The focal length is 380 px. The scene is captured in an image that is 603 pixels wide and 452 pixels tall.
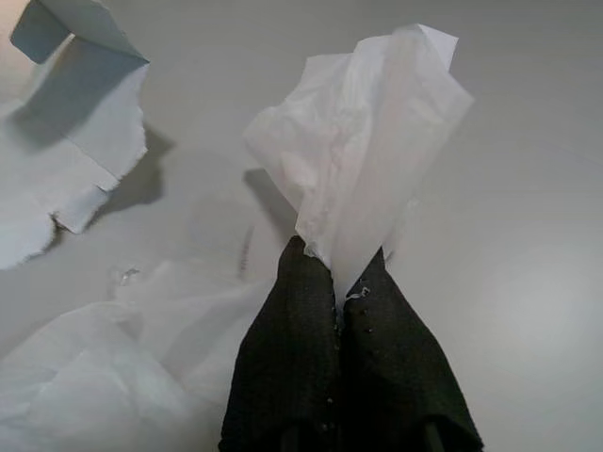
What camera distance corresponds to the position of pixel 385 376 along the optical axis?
2.24 inches

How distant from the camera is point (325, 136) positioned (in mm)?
89

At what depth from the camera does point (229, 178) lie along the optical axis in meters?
0.137

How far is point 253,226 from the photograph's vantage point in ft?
0.408

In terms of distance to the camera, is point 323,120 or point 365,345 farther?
point 323,120

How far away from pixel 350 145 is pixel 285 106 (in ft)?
0.101

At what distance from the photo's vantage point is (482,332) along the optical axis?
98 mm

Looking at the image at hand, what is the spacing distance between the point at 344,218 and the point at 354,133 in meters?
0.020

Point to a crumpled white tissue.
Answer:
(363, 152)

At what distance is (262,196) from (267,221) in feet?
0.035

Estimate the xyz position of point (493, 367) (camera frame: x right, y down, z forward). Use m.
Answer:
(0.047, 0.036, 0.093)

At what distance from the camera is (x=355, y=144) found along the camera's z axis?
0.268ft

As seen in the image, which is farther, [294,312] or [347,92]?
[347,92]

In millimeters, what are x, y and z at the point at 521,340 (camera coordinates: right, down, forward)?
(56, 31, 96)

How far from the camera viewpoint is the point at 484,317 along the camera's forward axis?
10.0 centimetres

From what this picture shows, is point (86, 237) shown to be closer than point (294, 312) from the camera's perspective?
No

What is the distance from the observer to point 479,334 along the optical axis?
9.8 centimetres
